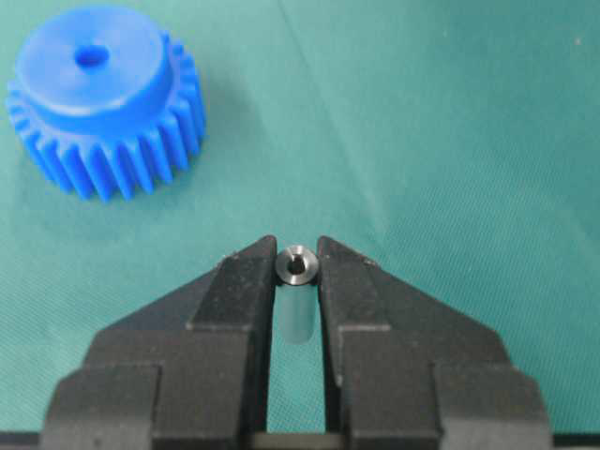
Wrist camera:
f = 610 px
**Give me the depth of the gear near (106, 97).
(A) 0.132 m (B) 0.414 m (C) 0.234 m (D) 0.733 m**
C

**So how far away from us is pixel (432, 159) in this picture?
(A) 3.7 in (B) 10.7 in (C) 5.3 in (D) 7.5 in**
B

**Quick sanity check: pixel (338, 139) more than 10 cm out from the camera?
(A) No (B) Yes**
B

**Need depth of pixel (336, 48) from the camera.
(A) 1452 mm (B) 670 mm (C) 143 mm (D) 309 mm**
D

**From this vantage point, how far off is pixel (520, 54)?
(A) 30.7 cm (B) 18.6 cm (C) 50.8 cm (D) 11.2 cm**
A

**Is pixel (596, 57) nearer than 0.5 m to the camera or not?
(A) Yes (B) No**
A

